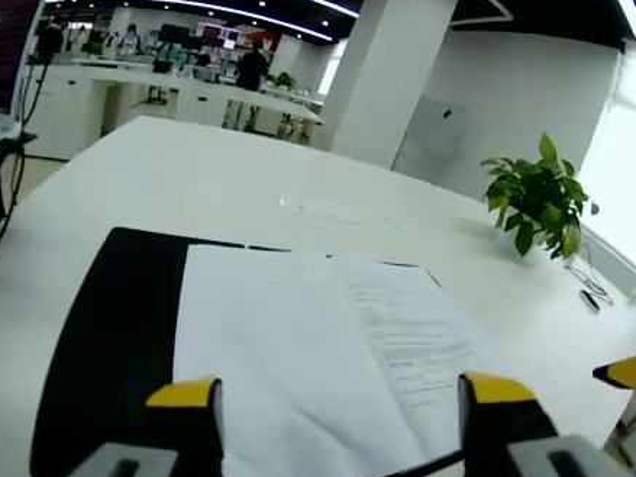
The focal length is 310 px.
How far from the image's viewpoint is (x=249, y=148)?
0.856 meters

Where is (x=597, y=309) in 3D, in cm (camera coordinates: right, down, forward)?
(86.3, 22.3, 62.9)

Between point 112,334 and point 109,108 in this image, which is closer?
point 112,334

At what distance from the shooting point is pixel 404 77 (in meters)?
2.632

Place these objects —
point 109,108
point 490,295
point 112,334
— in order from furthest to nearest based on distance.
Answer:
point 109,108, point 490,295, point 112,334

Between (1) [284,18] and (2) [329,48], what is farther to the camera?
(2) [329,48]

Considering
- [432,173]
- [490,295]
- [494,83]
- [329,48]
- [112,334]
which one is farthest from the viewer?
[329,48]

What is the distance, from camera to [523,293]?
563 millimetres

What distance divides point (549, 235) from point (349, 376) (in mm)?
881

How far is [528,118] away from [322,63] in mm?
5434

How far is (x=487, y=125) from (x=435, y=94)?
1.038 meters

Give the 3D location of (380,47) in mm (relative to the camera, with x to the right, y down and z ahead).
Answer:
(549, -1789, 2403)

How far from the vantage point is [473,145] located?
283.6 cm

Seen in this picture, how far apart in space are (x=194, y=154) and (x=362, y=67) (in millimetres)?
2379

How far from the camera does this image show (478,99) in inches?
110.01

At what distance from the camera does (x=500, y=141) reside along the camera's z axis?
252.4 cm

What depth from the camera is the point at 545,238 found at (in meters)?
0.786

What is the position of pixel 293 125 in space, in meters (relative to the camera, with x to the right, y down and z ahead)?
(-0.427, -1.873, 4.822)

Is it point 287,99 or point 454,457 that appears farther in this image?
point 287,99

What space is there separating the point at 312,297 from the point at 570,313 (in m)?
0.677

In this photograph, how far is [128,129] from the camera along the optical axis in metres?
0.703

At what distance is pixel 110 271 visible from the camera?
0.891 feet

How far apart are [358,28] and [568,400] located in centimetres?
340.0
